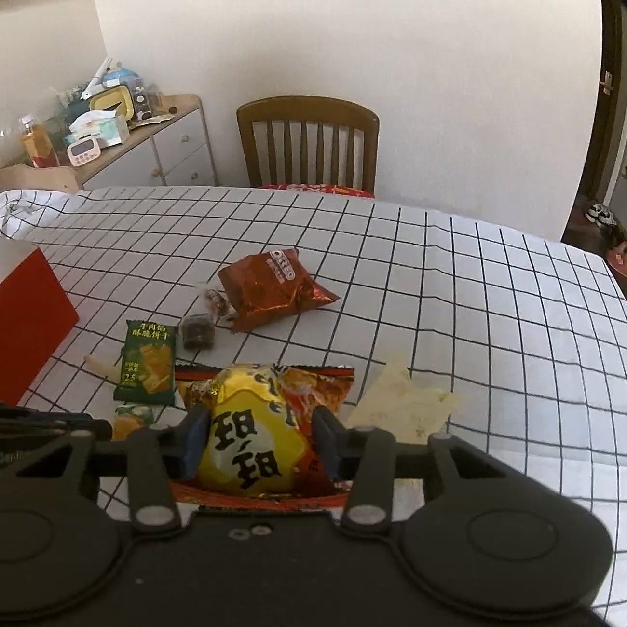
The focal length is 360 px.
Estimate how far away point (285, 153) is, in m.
1.056
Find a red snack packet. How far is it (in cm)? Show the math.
Location: (268, 286)
Endpoints: (264, 252), (286, 315)
Apparent size = √((286 − 264)² + (315 − 252)²) = 67 px
Real size ≈ 6.4 cm
Distance = focal length × real size / apparent size = 360 × 6.4 / 67 = 34.4 cm
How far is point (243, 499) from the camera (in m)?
0.115
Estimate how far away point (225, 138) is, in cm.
110.3
